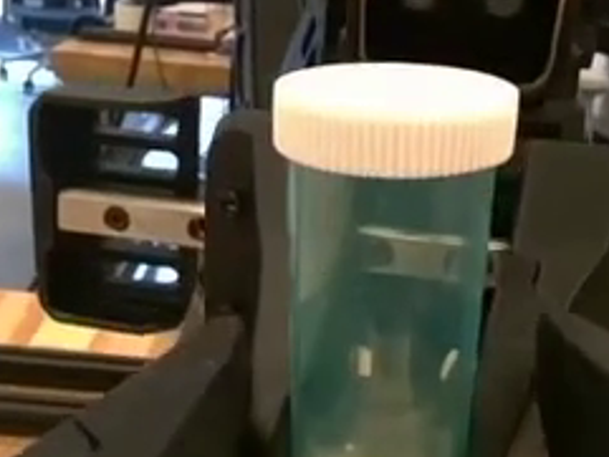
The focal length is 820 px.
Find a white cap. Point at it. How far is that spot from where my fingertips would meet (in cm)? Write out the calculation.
Where the fingertips would meet: at (390, 352), depth ≈ 11.0 cm
White cap: at (392, 122), depth ≈ 8.2 cm
Ahead = object depth - fingertip depth = 8.2 - 11.0 = -2.8 cm
Right of the fingertips ≈ -0.2 cm
Down from the fingertips ≈ -2.8 cm
Total distance = sqrt(ahead^2 + right^2 + down^2) = sqrt((-2.8)^2 + (-0.2)^2 + (-2.8)^2) = 4.0 cm
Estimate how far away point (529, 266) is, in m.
0.134
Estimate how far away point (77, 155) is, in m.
0.186
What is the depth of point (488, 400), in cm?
10.9
